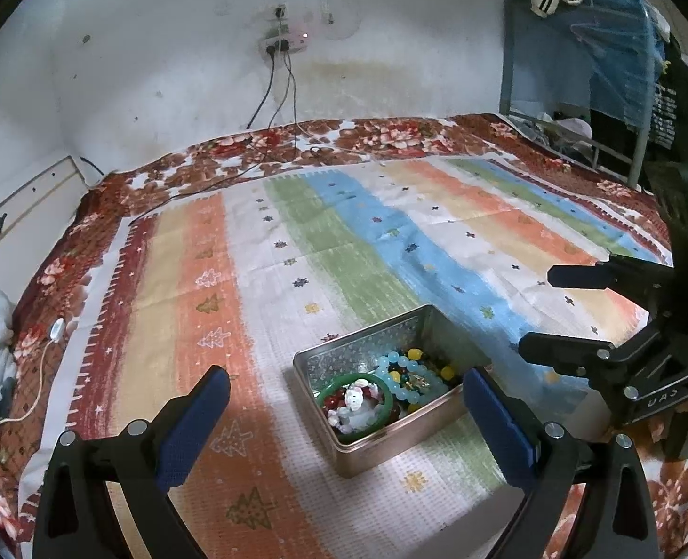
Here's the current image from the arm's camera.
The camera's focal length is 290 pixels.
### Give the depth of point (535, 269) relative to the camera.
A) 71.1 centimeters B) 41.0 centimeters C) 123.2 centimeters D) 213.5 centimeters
B

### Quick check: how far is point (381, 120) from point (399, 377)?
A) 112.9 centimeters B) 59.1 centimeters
A

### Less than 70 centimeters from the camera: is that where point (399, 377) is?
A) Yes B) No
A

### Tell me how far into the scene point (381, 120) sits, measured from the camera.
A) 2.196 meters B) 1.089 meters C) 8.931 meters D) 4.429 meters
B

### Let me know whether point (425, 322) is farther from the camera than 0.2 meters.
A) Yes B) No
A

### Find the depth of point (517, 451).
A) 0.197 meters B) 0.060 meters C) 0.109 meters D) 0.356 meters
B

